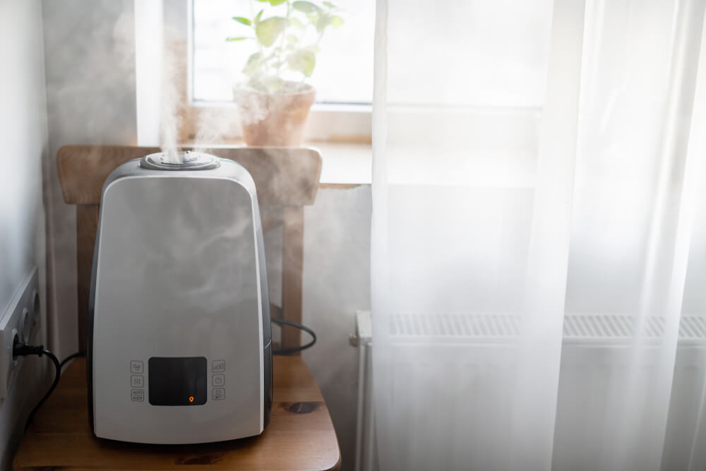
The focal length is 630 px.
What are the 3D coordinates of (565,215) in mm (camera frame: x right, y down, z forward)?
(323, -30, 955)

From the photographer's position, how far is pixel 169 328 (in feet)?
2.64

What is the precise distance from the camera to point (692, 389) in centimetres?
113

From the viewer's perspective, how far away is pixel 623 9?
3.07ft

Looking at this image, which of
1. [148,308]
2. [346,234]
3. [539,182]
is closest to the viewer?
[148,308]

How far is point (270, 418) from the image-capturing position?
954mm

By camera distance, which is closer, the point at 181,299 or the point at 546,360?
the point at 181,299

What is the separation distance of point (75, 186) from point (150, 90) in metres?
0.23

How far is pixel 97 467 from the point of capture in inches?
32.6

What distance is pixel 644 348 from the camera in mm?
1074

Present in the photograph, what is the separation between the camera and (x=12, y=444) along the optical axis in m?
0.91

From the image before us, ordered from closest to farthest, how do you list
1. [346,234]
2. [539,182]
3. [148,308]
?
1. [148,308]
2. [539,182]
3. [346,234]

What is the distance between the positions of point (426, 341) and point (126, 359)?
477 mm

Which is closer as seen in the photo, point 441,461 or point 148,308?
point 148,308

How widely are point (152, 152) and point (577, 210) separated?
0.70 meters

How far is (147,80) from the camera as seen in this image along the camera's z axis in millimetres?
1120

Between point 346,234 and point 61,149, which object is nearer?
point 61,149

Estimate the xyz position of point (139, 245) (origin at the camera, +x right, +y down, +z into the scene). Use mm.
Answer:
(-267, 12, 786)

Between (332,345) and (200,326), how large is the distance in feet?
1.64

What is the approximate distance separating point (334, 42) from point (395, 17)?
1.42 feet

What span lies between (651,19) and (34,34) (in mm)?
946

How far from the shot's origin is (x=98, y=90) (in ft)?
3.47

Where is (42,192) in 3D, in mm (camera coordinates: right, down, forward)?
(-529, -73, 1073)
